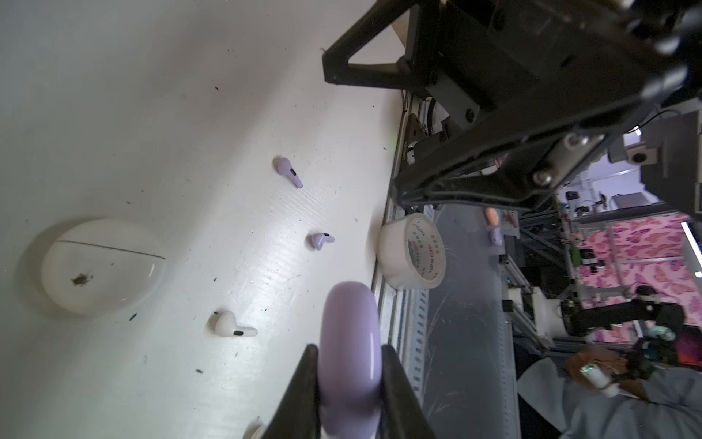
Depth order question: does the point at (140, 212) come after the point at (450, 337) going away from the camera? No.
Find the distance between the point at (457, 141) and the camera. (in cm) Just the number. 8.9
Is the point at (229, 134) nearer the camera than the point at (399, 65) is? No.
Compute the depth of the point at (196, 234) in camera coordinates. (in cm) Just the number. 18.3
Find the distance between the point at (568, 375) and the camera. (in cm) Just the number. 82.3
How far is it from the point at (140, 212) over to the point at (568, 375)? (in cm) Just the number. 120.1
